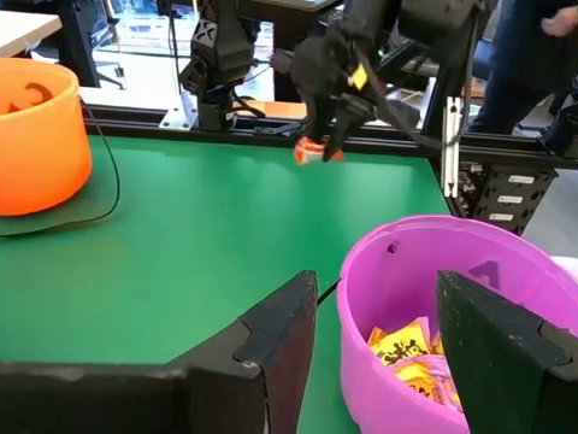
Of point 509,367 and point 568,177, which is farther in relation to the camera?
point 568,177

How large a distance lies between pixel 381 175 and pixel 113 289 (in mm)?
392

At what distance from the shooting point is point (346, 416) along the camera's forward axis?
31.9 centimetres

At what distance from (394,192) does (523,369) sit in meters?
0.521

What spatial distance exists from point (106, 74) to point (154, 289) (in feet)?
8.782

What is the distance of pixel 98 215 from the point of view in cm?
49.9

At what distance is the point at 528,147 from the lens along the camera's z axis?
659 mm

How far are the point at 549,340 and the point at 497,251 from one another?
0.279m

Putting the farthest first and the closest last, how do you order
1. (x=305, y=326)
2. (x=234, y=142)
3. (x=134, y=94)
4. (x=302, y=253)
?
(x=134, y=94) > (x=234, y=142) > (x=302, y=253) > (x=305, y=326)

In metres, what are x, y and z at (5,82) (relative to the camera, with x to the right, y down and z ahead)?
(-0.350, -0.167, 0.519)

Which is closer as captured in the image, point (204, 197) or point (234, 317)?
point (234, 317)

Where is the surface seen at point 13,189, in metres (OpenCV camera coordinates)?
(-0.298, -0.029, 0.452)

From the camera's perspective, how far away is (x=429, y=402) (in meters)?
0.193

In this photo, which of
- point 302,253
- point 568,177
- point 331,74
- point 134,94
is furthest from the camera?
point 568,177

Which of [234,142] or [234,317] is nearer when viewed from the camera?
[234,317]

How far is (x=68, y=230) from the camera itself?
478mm

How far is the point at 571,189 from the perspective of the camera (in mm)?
2045

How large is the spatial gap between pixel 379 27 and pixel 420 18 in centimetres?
4.4

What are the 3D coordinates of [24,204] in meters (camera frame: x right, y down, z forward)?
(-0.298, -0.014, 0.470)

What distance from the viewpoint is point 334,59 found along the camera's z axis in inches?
14.56

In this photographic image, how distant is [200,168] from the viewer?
588mm

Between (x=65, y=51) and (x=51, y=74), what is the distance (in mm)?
1598

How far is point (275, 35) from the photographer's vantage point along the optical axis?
89.5cm
